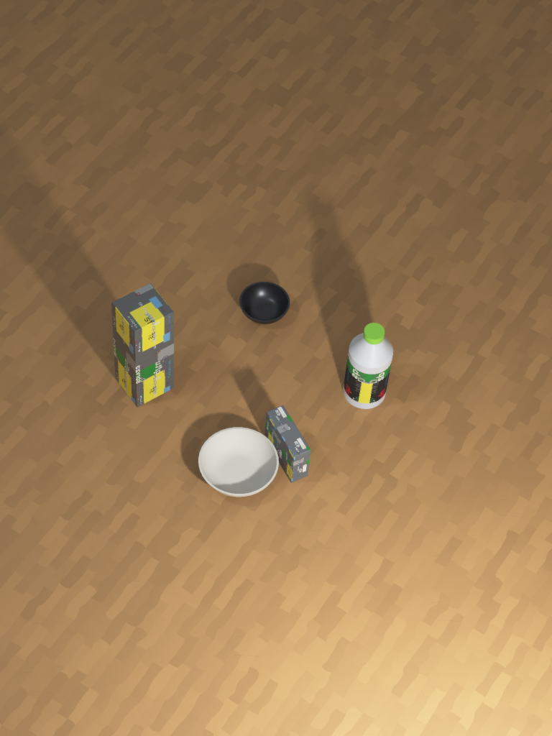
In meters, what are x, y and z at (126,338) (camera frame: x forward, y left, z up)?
(2.363, 0.216, 0.042)

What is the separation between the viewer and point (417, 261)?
8.736 feet

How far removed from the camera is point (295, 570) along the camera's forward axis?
2.33 metres

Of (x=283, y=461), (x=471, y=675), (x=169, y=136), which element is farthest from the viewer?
(x=169, y=136)

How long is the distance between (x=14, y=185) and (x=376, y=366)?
2.374 feet

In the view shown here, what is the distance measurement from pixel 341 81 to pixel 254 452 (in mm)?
793

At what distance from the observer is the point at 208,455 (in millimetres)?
2412

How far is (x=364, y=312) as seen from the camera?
8.522 feet

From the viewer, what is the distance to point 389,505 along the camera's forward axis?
2397 mm

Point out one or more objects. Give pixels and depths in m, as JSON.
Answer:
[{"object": "bowl", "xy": [238, 461], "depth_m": 2.422}]

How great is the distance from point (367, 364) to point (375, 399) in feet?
0.31

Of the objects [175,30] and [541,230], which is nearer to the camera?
[541,230]

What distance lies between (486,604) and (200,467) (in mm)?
454

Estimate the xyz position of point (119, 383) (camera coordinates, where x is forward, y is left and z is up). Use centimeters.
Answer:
(249.3, 23.8, -2.4)

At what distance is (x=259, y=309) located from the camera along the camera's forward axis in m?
2.58

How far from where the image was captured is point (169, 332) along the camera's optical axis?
237.0cm

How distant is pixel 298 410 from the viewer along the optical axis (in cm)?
248.5

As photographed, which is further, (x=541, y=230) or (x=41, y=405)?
(x=541, y=230)
